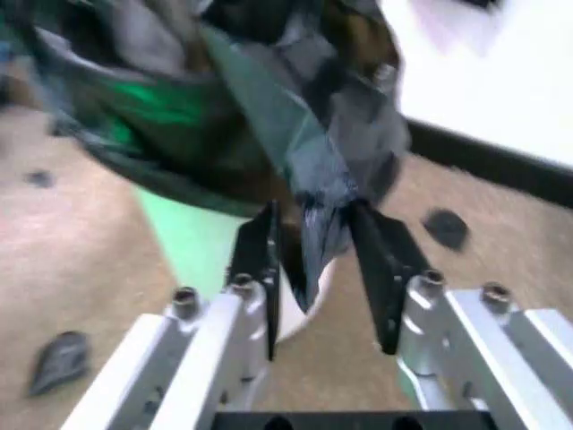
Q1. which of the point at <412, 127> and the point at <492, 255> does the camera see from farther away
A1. the point at <412, 127>

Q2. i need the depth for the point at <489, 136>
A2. about 45.7 centimeters

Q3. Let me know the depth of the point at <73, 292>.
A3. about 38.8 centimeters

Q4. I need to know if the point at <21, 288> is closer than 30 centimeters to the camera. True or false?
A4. false

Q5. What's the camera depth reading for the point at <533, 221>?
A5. about 43.3 centimeters

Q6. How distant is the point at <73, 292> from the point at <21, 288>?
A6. about 7.7 centimeters

